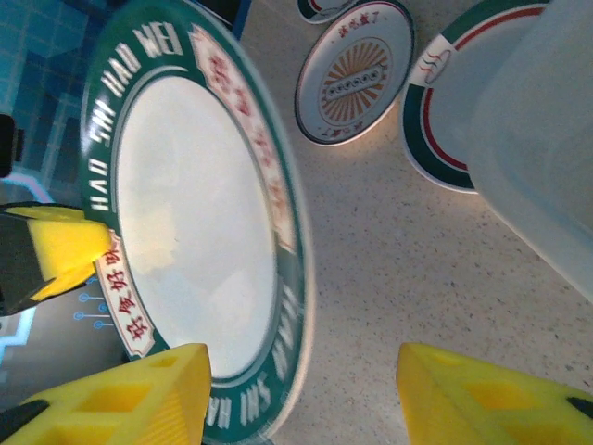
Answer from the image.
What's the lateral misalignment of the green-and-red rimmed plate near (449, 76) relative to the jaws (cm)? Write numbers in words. Fourteen centimetres to the right
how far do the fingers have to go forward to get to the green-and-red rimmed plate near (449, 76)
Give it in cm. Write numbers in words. Thirty-one centimetres
